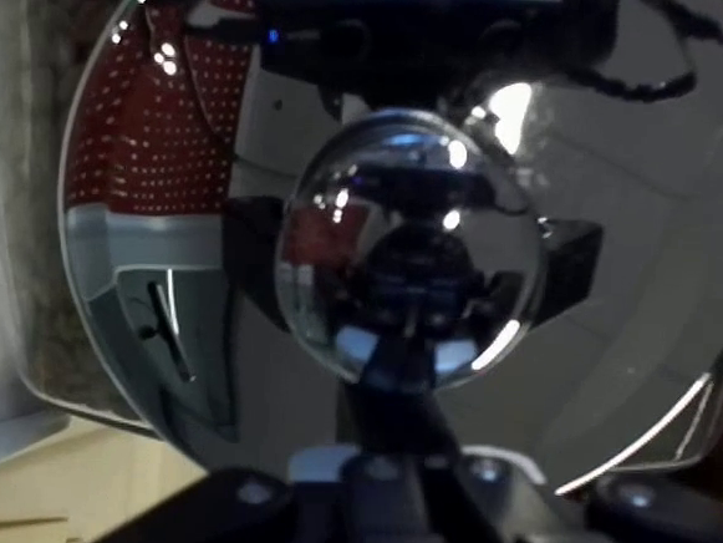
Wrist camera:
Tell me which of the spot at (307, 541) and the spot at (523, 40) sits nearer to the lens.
the spot at (307, 541)
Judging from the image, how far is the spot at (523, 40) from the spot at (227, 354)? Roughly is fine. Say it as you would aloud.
eight centimetres
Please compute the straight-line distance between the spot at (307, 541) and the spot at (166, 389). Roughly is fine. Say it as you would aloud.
nine centimetres
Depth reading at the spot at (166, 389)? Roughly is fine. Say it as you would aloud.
twenty centimetres
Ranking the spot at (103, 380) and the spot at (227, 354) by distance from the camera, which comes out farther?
the spot at (103, 380)
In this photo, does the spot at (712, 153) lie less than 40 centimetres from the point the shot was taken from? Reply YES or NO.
YES
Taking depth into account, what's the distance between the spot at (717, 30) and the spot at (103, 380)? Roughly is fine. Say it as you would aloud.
seventeen centimetres
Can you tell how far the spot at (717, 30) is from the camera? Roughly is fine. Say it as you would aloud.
seventeen centimetres
